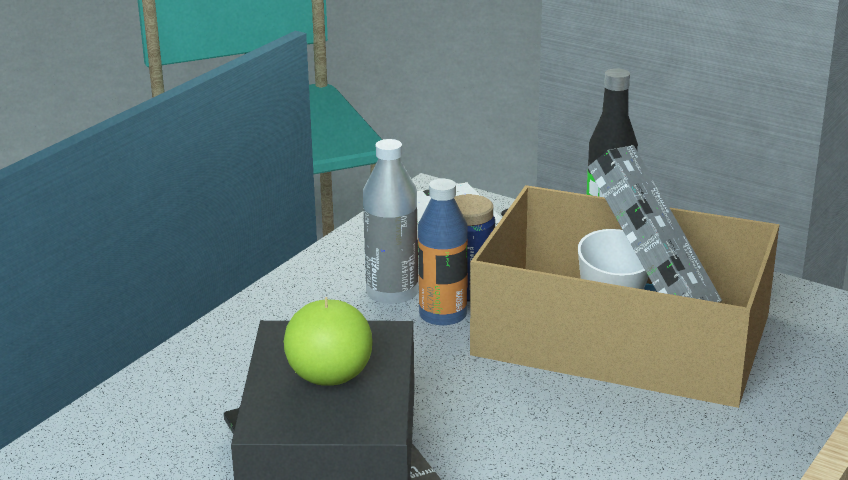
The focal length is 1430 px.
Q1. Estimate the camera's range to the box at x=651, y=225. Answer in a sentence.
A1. It's roughly 1.53 meters from the lens.

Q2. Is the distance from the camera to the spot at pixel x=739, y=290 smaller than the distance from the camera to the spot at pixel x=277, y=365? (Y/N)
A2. N.

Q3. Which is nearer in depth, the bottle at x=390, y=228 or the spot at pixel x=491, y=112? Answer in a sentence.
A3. It looks like the bottle at x=390, y=228 is nearer.

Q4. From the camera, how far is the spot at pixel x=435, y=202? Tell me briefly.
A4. Somewhere near 1.60 meters.

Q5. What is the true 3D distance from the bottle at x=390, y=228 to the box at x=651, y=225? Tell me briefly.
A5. Approximately 0.31 meters.

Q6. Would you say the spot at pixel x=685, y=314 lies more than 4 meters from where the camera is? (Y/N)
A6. N.

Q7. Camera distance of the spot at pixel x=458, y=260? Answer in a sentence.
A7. The spot at pixel x=458, y=260 sits about 1.62 meters away.

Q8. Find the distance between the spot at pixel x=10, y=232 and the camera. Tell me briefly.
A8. Around 1.66 meters.

